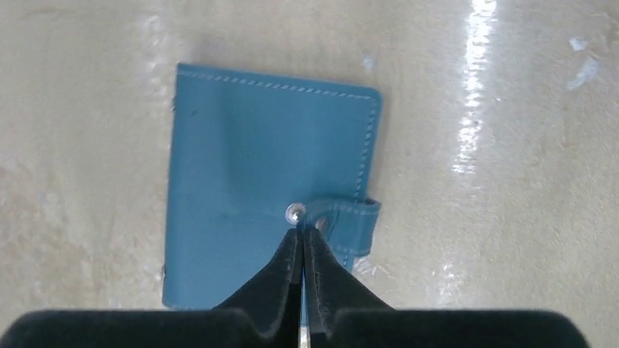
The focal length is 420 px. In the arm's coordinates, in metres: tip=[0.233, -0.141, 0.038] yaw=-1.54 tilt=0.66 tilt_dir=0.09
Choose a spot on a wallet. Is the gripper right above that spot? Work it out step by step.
Wallet: at (273, 144)
Going straight down, the gripper lands at: (307, 216)
Offset right in the picture ≈ -0.014 m
Offset up in the picture ≈ 0.029 m
Picture right, in the arm's axes = (cos(yaw), sin(yaw)) = (cos(-1.54), sin(-1.54)) = (0.031, -1.000)
Picture up, in the arm's axes = (-sin(yaw), cos(yaw)) = (1.000, 0.031)
Move = offset right × picture right + offset up × picture up = -0.014 × (0.031, -1.000) + 0.029 × (1.000, 0.031) = (0.029, 0.015) m
Goal = tip + move = (0.233, -0.141) + (0.029, 0.015) = (0.262, -0.126) m
Length of the move = √(0.029² + 0.015²) = 0.033 m
Lined up (within 0.02 m)? 0.033 ≥ 0.02, so no
